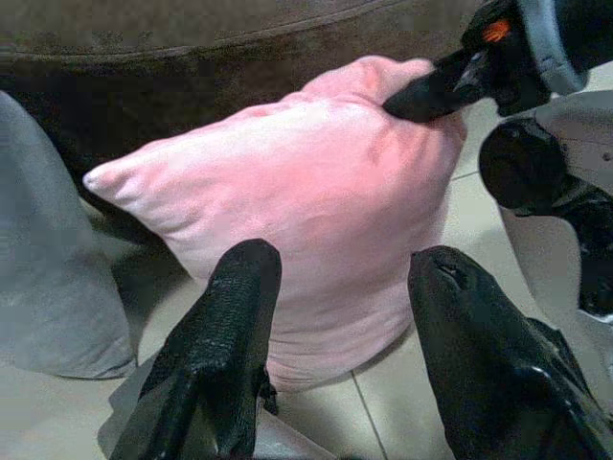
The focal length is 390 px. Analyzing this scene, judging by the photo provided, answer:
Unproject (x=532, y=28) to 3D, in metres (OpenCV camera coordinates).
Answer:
(0.111, -0.101, 0.192)

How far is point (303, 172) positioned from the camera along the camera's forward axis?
0.278 metres

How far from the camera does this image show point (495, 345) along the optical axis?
6.3 cm

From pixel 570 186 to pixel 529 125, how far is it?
6.1 cm

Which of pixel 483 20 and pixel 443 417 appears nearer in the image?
pixel 443 417

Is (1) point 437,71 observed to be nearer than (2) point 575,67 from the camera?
No

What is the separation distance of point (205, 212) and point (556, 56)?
225 millimetres

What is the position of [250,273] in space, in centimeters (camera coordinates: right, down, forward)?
(-1.2, 0.9, 7.9)

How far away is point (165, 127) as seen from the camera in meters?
0.384

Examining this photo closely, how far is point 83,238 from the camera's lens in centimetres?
42.6

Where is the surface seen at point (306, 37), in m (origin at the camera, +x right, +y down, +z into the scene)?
(-0.004, -0.169, 0.340)

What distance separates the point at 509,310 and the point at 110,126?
412 mm

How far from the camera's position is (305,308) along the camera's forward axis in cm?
36.7

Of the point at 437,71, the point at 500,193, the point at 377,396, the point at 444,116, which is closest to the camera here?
the point at 437,71

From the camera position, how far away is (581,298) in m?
0.362

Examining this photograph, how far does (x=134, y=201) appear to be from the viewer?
0.850ft

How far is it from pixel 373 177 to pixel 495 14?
12.8 centimetres

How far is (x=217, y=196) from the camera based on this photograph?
26.9 cm

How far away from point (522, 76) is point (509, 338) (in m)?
0.195

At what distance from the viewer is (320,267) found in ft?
1.070

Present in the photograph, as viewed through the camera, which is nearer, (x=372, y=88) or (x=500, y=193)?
(x=372, y=88)

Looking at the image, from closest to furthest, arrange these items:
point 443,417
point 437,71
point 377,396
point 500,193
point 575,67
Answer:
point 443,417 → point 575,67 → point 437,71 → point 500,193 → point 377,396

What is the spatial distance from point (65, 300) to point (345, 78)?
0.372 metres
